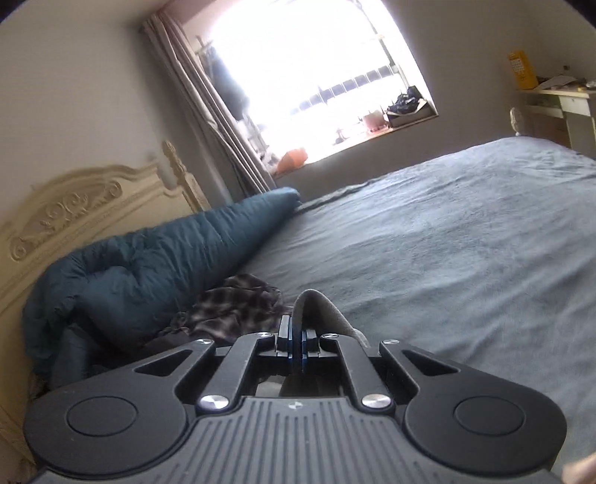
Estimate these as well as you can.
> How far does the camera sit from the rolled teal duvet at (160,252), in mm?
about 954 mm
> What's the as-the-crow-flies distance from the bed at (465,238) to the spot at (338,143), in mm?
about 1894 mm
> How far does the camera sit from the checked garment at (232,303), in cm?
about 73.9 cm
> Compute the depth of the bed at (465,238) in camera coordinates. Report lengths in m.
about 0.591 m
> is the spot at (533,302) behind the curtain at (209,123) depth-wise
no
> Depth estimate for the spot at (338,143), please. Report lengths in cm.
about 224.8 cm
